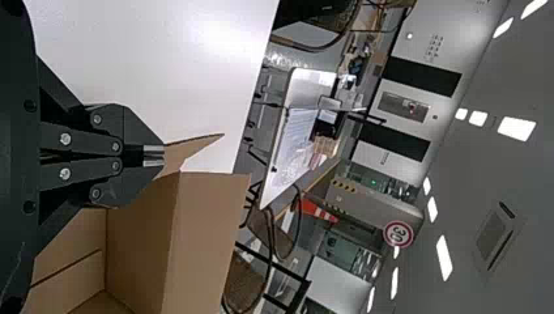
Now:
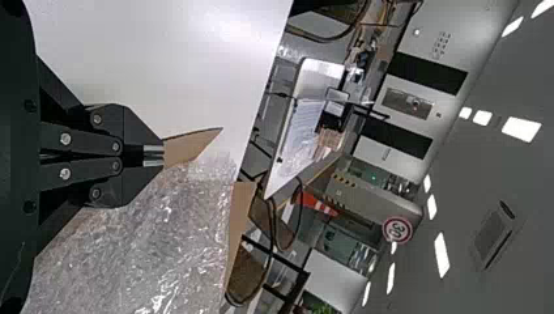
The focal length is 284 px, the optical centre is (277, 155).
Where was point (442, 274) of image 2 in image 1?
[445, 276]
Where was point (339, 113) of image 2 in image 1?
[332, 120]
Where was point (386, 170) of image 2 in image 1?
[385, 174]
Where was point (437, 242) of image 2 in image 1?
[438, 245]
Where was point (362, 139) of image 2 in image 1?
[360, 144]
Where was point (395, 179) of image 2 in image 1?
[395, 183]
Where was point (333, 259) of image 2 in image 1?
[337, 266]
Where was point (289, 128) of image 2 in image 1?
[282, 138]
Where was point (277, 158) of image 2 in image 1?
[271, 168]
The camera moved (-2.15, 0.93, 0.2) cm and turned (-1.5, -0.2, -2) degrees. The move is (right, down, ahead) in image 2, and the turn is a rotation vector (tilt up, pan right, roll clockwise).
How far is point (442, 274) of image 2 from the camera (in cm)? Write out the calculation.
In image 1: (445, 276)
Lens distortion: small
With the camera's turn undone = (445, 276) rotated by (1.5, 0.2, 2) degrees = (440, 273)
Parallax in x = 440 − 442 = -2 px, too small to triangulate
Estimated depth ≈ 456.4 cm
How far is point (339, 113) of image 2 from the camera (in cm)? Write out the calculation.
In image 1: (332, 120)
Lens distortion: small
With the camera's turn undone = (332, 120) rotated by (1.5, 0.2, 2) degrees = (335, 114)
Parallax in x = 335 − 339 = -4 px, too small to triangulate
Estimated depth ≈ 142.0 cm
